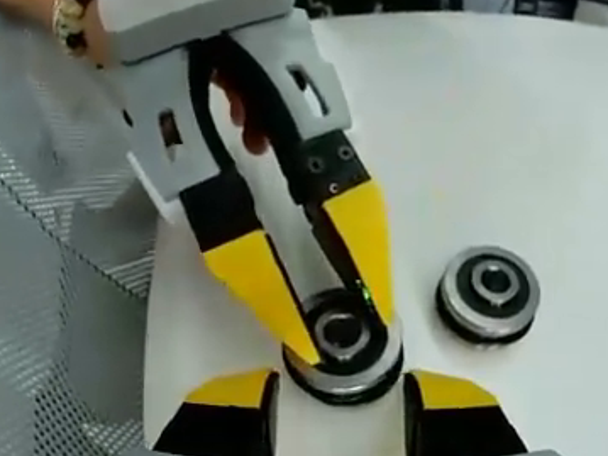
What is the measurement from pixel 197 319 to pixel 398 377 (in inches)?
3.55

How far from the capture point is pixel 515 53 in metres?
0.355

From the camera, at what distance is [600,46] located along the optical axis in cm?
40.3

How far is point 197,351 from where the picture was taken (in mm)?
144

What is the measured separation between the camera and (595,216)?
0.164m

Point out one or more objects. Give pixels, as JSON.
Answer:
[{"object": "dark rubber ring", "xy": [346, 361]}]

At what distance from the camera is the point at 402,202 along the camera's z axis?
0.192 metres

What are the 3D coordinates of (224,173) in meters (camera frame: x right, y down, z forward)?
(-0.026, -0.017, 0.114)

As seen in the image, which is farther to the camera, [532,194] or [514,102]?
[514,102]

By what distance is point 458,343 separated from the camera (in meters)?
0.132

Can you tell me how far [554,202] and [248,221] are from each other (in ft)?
0.591

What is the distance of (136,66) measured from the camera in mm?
116

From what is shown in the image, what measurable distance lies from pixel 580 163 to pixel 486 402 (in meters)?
0.213

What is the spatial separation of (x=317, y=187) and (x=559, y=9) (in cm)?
231.1

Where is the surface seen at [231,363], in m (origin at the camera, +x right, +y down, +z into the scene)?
(-0.031, 0.056, 0.139)

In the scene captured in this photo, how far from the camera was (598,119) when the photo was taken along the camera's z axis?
23.7cm

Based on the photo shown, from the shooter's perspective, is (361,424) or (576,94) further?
(576,94)
